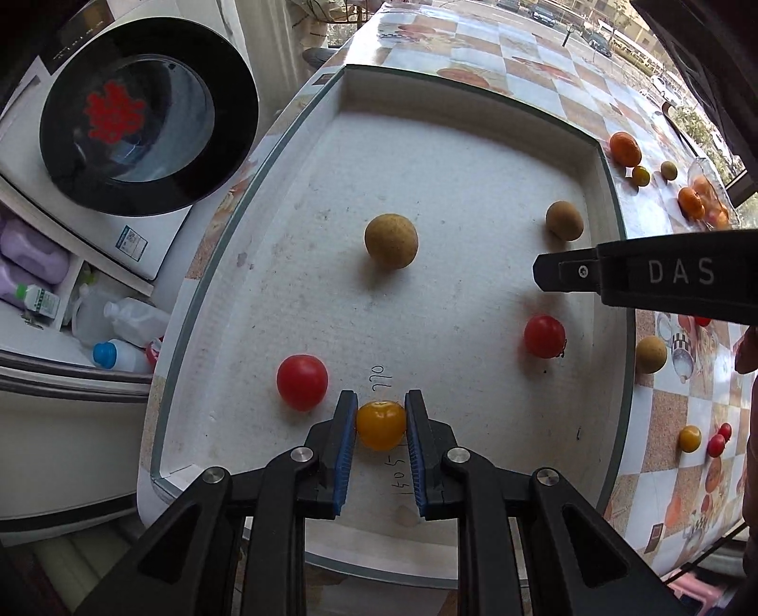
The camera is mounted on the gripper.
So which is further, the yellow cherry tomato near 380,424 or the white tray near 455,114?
The white tray
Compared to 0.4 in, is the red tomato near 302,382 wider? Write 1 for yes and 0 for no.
1
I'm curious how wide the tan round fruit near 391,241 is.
2.5 cm
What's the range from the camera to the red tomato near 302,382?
11.6 cm
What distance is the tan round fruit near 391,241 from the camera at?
12.8 cm
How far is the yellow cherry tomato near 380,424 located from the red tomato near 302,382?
3.6 cm
